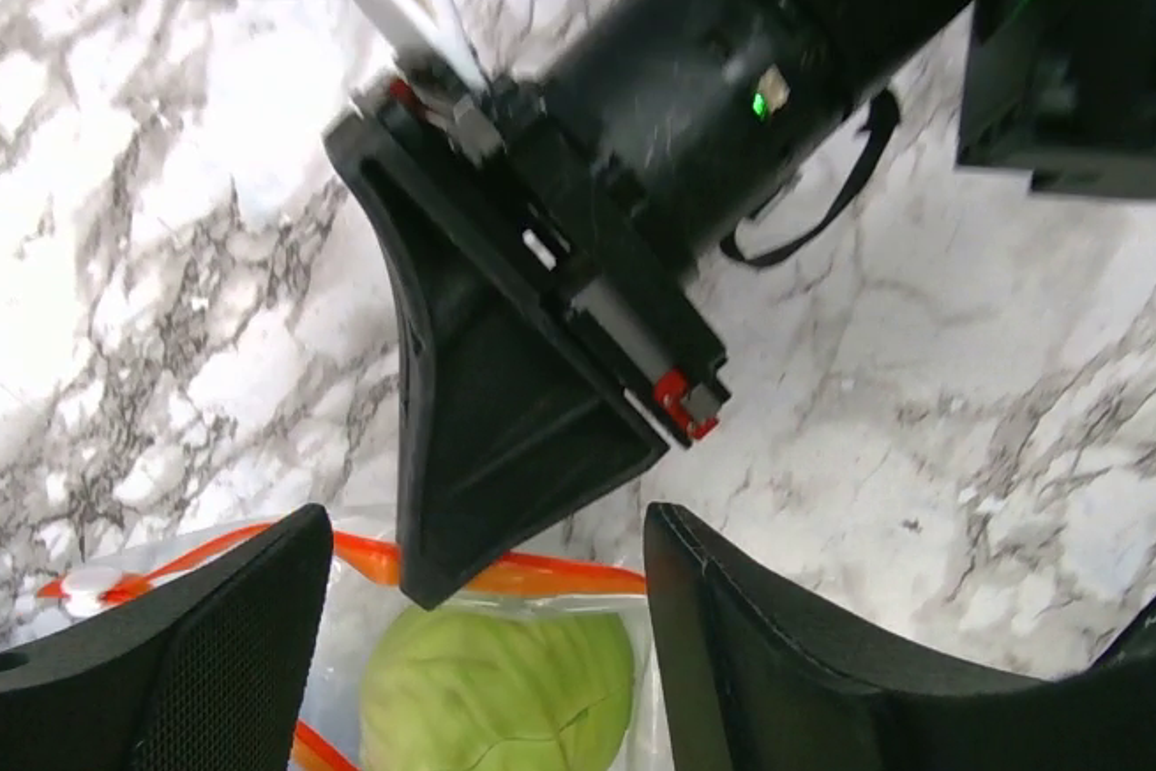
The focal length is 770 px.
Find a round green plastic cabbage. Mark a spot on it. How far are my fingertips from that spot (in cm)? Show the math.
Where the fingertips would meet: pixel (486, 519), depth ≈ 14.9 cm
Round green plastic cabbage: pixel (493, 692), depth ≈ 22.6 cm
Ahead = object depth − fingertip depth = 22.6 − 14.9 = 7.7 cm
Right of the fingertips ≈ -0.2 cm
Down from the fingertips ≈ 6.1 cm
Distance = √(ahead² + right² + down²) = √(7.7² + (-0.2)² + 6.1²) = 9.8 cm
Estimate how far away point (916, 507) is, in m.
0.320
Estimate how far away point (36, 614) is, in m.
0.361
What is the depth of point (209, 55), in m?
0.349
